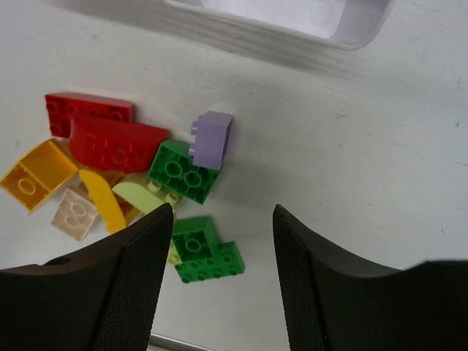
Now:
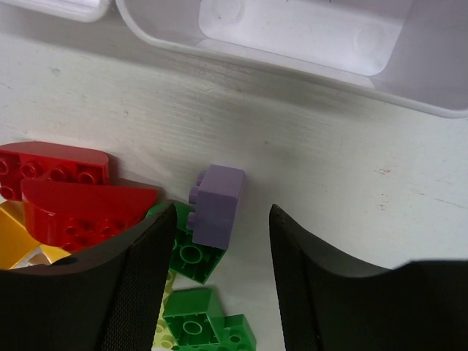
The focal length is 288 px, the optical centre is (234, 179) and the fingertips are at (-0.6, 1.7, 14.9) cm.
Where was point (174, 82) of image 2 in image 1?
[182, 45]
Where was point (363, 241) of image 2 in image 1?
[327, 175]
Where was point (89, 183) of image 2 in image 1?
[118, 120]
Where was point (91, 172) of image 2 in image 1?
[120, 111]
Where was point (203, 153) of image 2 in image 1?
[203, 101]
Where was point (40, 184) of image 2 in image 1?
[83, 117]
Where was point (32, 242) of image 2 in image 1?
[72, 169]
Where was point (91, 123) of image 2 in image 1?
[119, 78]
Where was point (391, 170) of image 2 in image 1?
[345, 114]
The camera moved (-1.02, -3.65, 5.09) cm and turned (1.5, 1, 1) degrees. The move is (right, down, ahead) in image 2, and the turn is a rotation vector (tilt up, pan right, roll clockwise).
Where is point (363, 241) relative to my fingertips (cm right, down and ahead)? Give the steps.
Match in image 1: (327, 175)
Lens distortion: small
Without the rotation = (327, 175) rotated by (-1.5, -1, -1) degrees = (321, 181)
Shift in y = 181 − 241 = -60 px
Pixels from centre = 181 − 179 = 2 px
Depth = (focal length × move down − pixels from centre × move ahead) ÷ shift = (288 × (-3.65) − 2 × 5.09) ÷ (-60) = (-1051.2 − 10.18) ÷ (-60) = -1061.38 ÷ (-60) = 17.7 cm
Right of the camera ≈ 8.1 cm
Down from the camera ≈ 3.8 cm
From the fingertips = (right, down, depth) − fingertips = (8.1, 3.8, 17.7) − (-0.6, 1.7, 14.9) = (8.7, 2.1, 2.8) cm
Is that point where the fingertips would close? no
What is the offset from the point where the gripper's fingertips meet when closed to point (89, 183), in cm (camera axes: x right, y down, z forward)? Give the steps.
Match in image 1: (118, 120)
Lens distortion: small
Without the rotation = (118, 120) rotated by (-1.5, -1, -1) degrees = (112, 129)
Shift in y = 129 − 183 = -54 px
Pixels from centre = 129 − 179 = -50 px
Depth = (focal length × move down − pixels from centre × move ahead) ÷ shift = (288 × (-3.65) − (-50) × 5.09) ÷ (-54) = (-1051.2 − (-254.5)) ÷ (-54) = -796.7 ÷ (-54) = 14.8 cm
Right of the camera = (x − centre x) × depth ÷ focal length = (89 − 234) × 14.8 ÷ 288 = -7.5 cm
Down from the camera = (y − centre y) × depth ÷ focal length = (183 − 179) × 14.8 ÷ 288 = 0.2 cm
From the fingertips = (right, down, depth) − fingertips = (-7.5, 0.2, 14.8) − (-0.6, 1.7, 14.9) = (-6.9, -1.5, -0.1) cm
Is that point where the fingertips would close? no
